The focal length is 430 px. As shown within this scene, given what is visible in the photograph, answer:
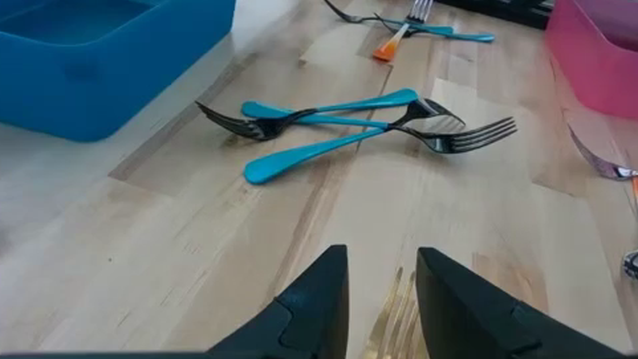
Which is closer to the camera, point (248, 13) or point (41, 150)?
point (41, 150)

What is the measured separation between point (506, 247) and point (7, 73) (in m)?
0.31

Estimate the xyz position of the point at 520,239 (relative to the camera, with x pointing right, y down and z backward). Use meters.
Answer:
(0.129, 0.038, -0.265)

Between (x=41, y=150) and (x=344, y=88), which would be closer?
(x=41, y=150)

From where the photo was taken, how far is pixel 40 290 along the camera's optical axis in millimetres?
197

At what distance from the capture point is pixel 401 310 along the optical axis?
0.695 feet

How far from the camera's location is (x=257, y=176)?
27.1cm

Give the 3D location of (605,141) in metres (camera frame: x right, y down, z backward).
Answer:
(0.269, -0.036, -0.386)

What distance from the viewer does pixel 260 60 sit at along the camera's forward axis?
410 mm

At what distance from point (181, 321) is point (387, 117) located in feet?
0.77

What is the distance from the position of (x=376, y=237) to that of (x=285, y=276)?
60 mm

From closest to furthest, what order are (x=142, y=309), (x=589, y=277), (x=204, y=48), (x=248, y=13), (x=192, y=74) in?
(x=142, y=309) → (x=589, y=277) → (x=192, y=74) → (x=204, y=48) → (x=248, y=13)

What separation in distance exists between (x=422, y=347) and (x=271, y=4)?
0.46 meters

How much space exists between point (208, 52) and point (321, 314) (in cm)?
38.0

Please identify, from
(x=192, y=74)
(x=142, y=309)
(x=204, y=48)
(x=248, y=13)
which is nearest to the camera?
(x=142, y=309)

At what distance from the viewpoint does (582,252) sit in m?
0.26

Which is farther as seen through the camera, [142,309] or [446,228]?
[446,228]

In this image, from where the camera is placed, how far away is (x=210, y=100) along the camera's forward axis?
1.125ft

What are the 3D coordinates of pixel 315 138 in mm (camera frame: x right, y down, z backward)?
(-2, -30, -322)

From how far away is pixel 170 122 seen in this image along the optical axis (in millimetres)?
311

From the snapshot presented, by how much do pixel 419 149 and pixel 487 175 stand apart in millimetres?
54

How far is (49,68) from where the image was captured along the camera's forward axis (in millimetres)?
240

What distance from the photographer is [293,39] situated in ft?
1.51
